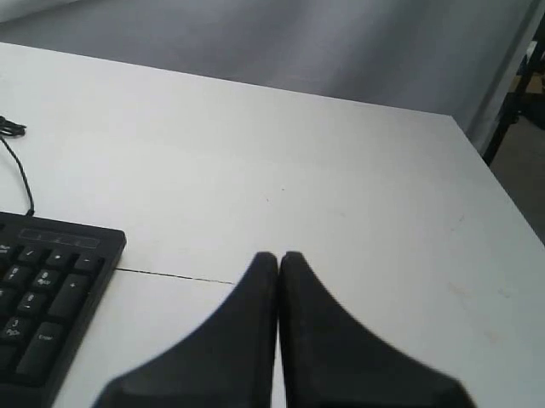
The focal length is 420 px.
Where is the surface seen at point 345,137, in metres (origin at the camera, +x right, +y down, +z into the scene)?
(0.099, -0.067, 0.566)

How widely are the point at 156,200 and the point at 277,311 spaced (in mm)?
322

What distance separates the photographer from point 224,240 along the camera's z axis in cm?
37.0

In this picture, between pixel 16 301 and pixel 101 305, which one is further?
pixel 101 305

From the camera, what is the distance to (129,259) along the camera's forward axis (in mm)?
336

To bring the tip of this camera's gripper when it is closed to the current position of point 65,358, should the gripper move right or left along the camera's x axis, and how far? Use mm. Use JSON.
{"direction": "left", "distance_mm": 123}

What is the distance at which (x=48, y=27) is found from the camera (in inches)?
34.44

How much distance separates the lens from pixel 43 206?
0.369 m

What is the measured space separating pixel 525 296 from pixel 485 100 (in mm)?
684

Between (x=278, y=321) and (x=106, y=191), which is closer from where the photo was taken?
(x=278, y=321)

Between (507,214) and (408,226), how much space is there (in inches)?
5.29

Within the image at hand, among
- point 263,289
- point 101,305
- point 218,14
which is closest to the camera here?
point 263,289

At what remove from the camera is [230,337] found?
72 millimetres

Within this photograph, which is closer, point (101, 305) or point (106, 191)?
point (101, 305)

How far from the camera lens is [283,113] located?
59.5 cm

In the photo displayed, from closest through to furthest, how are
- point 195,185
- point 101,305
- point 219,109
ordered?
point 101,305, point 195,185, point 219,109

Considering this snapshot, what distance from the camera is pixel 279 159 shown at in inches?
19.42

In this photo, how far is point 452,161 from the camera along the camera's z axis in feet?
1.829

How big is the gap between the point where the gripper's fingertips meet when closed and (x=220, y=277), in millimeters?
223

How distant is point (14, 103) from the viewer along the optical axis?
50.1 cm

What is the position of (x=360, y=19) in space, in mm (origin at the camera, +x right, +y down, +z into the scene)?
(177, -334, 843)

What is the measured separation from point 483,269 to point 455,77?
630 millimetres

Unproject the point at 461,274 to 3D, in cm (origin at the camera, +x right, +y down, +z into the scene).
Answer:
(17.2, 8.0, 38.2)

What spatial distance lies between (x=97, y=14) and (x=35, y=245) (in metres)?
0.702

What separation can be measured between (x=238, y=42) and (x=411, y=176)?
532 millimetres

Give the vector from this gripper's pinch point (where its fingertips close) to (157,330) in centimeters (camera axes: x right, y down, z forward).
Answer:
(-8.0, 6.5, 17.0)

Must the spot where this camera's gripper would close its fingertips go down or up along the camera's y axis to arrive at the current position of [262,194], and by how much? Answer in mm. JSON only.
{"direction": "up", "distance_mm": 26}
